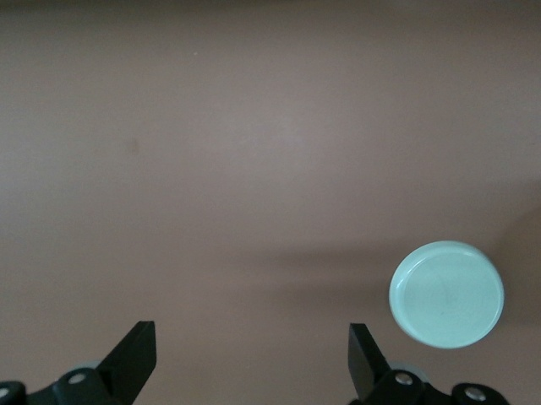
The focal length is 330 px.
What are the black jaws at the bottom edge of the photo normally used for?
Gripping objects

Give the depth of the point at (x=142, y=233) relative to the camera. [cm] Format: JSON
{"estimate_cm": 58.6}

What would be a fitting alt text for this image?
A round, pale turquoise dish sits on a plain brownish surface near two black gripper fingers.

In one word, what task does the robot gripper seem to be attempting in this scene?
Grasping

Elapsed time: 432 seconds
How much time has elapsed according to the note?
432 seconds

